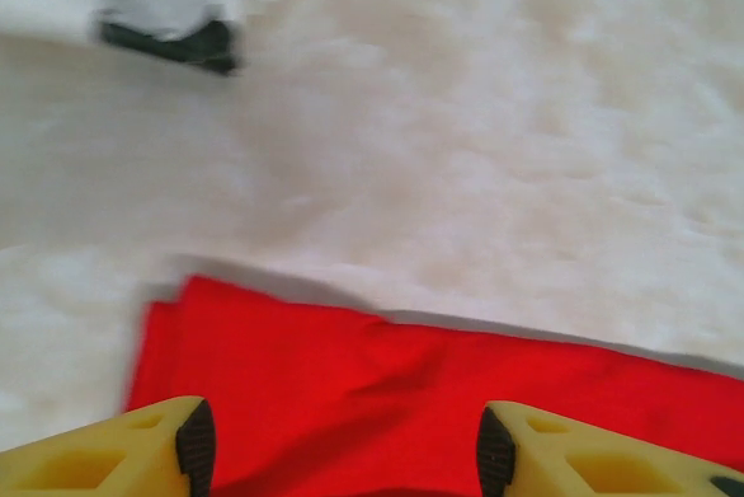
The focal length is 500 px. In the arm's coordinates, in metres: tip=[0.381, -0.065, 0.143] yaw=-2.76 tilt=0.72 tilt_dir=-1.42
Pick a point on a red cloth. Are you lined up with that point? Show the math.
Red cloth: at (376, 403)
Spot straight below the gripper: (287, 391)
Error right in the image: about 0.038 m
Error up in the image: about -0.004 m
Image right, in the arm's axes = (cos(yaw), sin(yaw)) = (cos(-2.76), sin(-2.76)) = (-0.928, -0.372)
Image up, in the arm's axes = (-sin(yaw), cos(yaw)) = (0.372, -0.928)
Move = error right * image right + error up * image up = 0.038 * (-0.928, -0.372) + (-0.004) * (0.372, -0.928) = (-0.037, -0.010) m
Target = tip + move = (0.381, -0.065) + (-0.037, -0.010) = (0.344, -0.075) m
Distance to move = sqrt((-0.037)^2 + (-0.010)^2) = 0.038 m
Lined up (within 0.02 m)? 0.038 >= 0.02, so no
